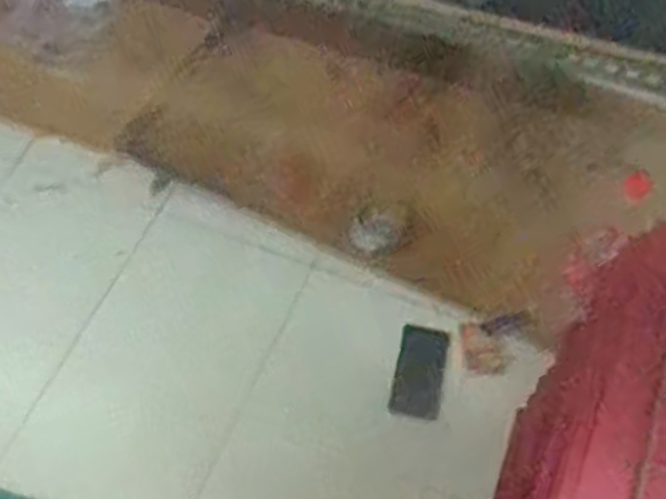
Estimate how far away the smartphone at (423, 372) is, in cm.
128.2
